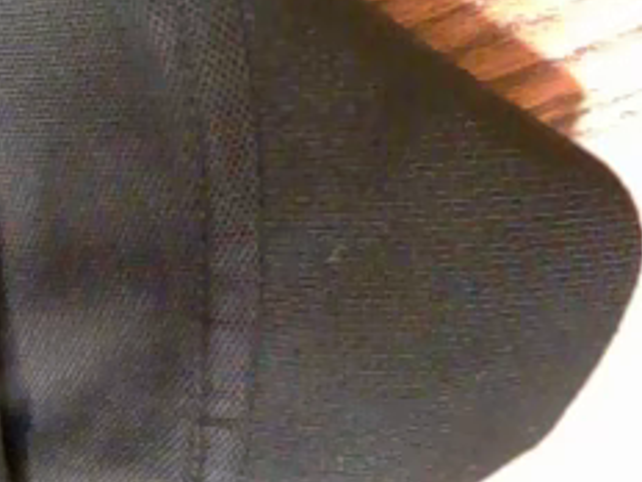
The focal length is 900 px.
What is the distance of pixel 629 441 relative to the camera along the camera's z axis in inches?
7.20

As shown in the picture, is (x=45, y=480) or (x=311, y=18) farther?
(x=45, y=480)

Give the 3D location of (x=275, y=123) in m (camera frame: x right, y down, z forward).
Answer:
(-0.007, -0.017, 0.133)

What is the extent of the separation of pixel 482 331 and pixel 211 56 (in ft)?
0.194

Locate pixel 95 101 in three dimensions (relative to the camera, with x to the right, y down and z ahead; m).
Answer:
(-0.033, -0.021, 0.130)

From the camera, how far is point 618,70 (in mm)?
142

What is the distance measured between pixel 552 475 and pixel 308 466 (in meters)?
0.059

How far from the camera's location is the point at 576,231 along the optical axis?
0.144m

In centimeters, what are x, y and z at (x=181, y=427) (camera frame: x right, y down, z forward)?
(-2.4, 3.1, 14.9)

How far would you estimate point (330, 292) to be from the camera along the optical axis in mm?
142

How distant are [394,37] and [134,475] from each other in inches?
3.28

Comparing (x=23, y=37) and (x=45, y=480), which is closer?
(x=23, y=37)

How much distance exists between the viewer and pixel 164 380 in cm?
14.6

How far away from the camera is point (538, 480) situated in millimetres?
189

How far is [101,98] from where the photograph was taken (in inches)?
5.12

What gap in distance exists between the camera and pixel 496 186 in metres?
0.141

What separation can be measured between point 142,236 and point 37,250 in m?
0.018

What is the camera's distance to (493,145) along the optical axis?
13.9 centimetres

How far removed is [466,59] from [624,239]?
0.035 meters

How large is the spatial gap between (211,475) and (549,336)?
5.8cm
